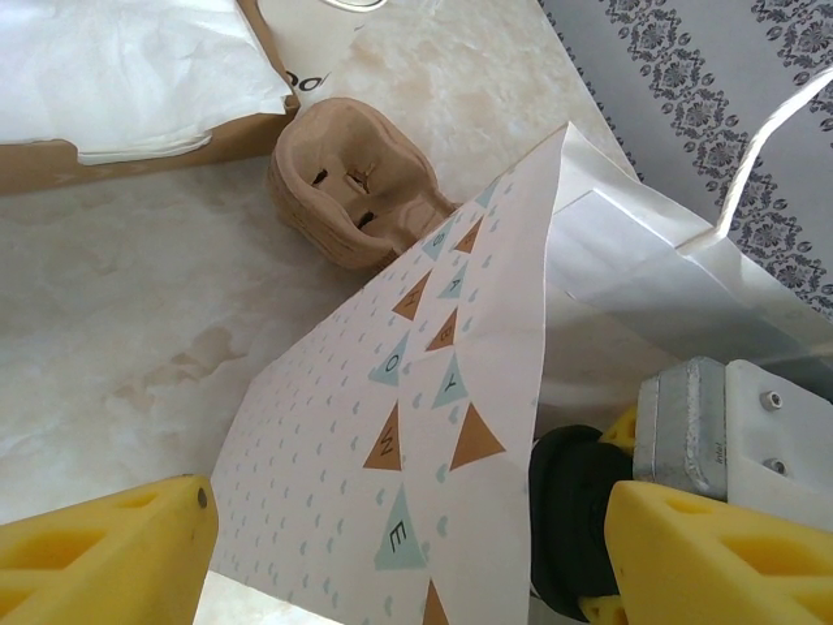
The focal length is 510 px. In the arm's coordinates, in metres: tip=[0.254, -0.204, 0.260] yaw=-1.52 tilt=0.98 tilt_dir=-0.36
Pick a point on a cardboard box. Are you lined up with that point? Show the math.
Cardboard box: pixel (47, 163)
Going straight down, the gripper lands at: (185, 526)
Offset right in the picture ≈ -0.110 m
Offset up in the picture ≈ 0.184 m
Picture right, in the arm's axes = (cos(yaw), sin(yaw)) = (cos(-1.52), sin(-1.52)) = (0.051, -0.999)
Picture up, in the arm's axes = (-sin(yaw), cos(yaw)) = (0.999, 0.051)
Move = offset right · picture right + offset up · picture up = -0.110 · (0.051, -0.999) + 0.184 · (0.999, 0.051) = (0.178, 0.119) m
Target = tip + move = (0.254, -0.204) + (0.178, 0.119) = (0.432, -0.085) m
Length of the move = √(0.178² + 0.119²) = 0.214 m
Lined up (within 0.02 m)? 0.214 ≥ 0.02, so no
